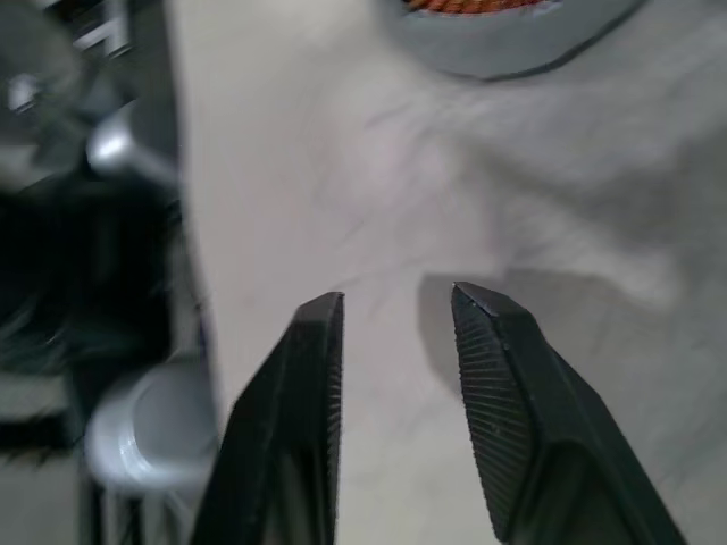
Work out how far pixel (x=548, y=270) is from the camera's viewpoint.
=> 0.133 metres
Camera distance of pixel (x=575, y=142)?
=> 0.143 metres
What's the range from the camera to pixel (x=424, y=317)?
=> 0.141 metres
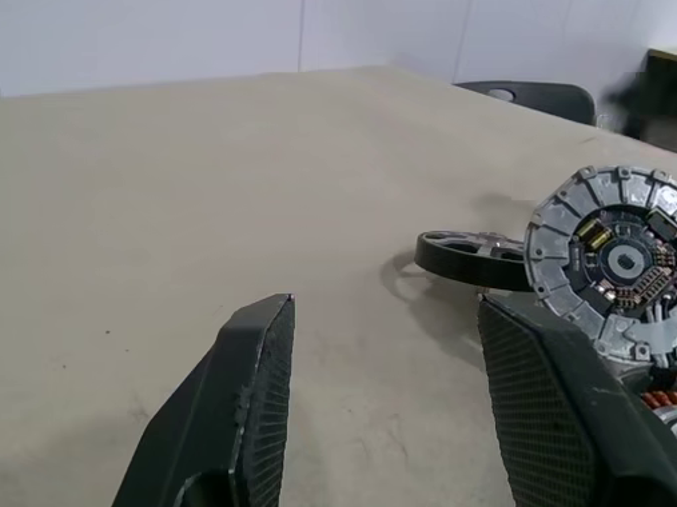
Work out how far pixel (x=147, y=452) is from the camera's viewpoint.
=> 0.063 metres
Camera distance of pixel (x=574, y=484)?
=> 0.063 metres
What's the range from the camera to pixel (x=649, y=235)?
=> 0.220 metres
